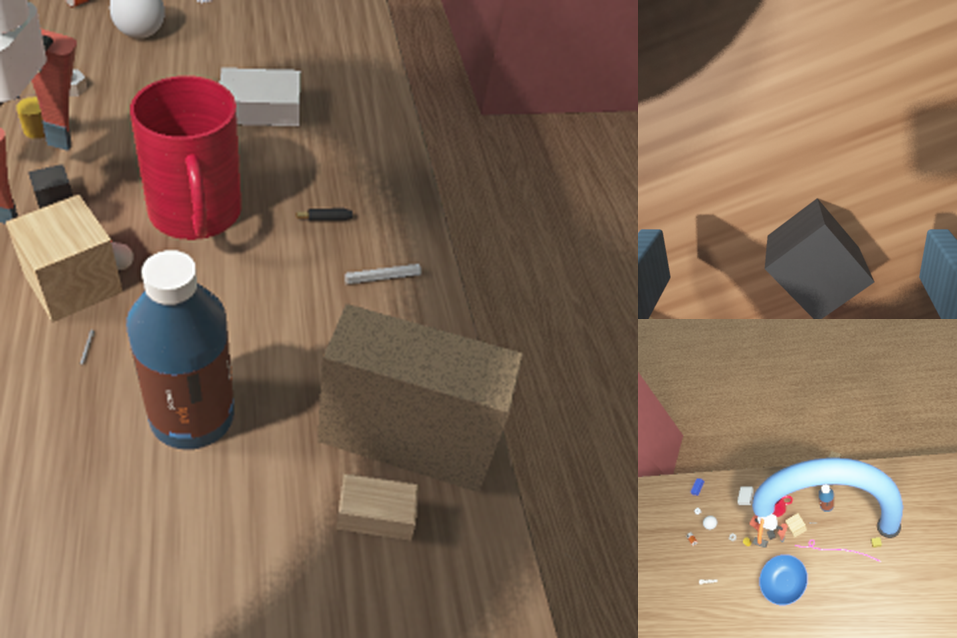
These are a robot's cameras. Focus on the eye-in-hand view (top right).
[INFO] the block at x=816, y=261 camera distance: 10.9 centimeters
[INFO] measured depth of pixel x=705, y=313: 14.0 centimeters
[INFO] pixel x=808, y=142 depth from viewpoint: 12.2 centimeters
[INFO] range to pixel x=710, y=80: 11.4 centimeters
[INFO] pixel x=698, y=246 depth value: 13.1 centimeters
